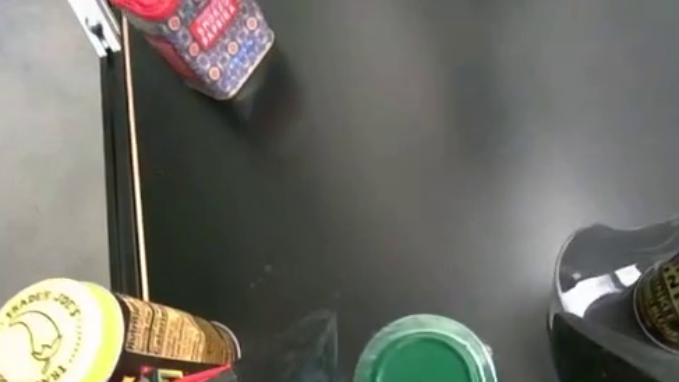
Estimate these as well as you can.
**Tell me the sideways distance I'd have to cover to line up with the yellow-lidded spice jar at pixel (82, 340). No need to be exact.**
5 in to the left

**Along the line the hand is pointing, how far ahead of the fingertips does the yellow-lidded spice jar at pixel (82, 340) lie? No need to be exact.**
2 in

